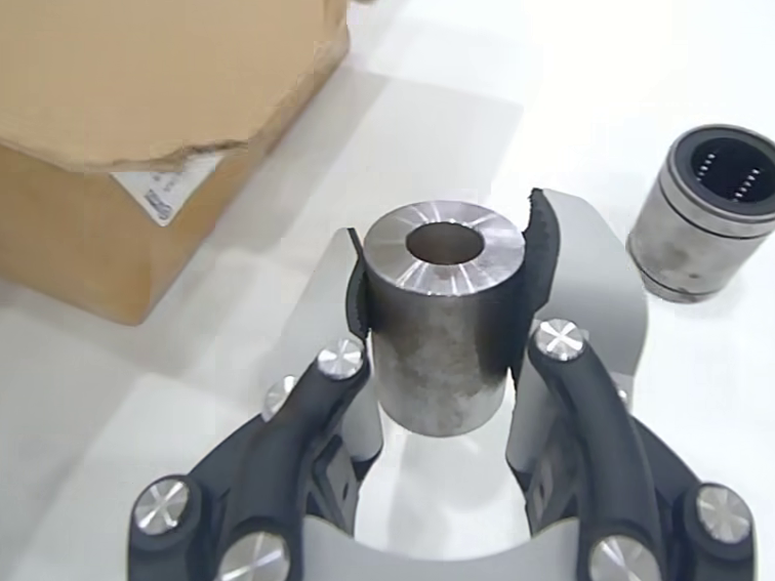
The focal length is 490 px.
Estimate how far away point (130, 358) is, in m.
0.230
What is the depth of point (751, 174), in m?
0.202
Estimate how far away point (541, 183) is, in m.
0.278
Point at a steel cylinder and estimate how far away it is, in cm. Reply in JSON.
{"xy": [457, 300], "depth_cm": 9.9}
